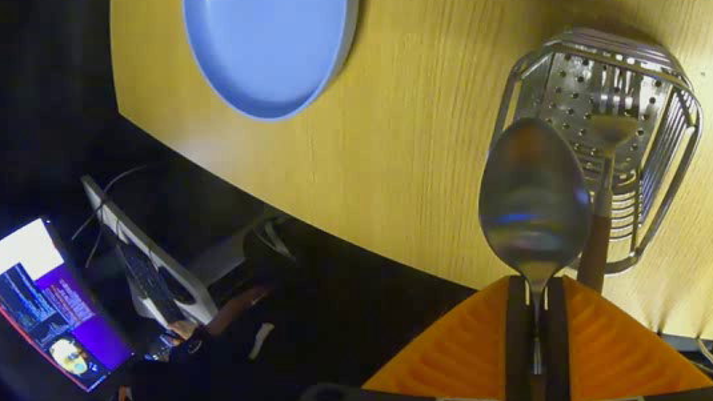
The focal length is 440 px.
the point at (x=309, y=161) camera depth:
40 cm.
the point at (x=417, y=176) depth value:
33 cm.
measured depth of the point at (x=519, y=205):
13 cm.
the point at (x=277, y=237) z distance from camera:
101 cm.
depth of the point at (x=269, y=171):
44 cm.
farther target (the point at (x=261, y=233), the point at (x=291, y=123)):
The point at (x=261, y=233).
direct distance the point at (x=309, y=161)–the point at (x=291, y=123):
4 cm.
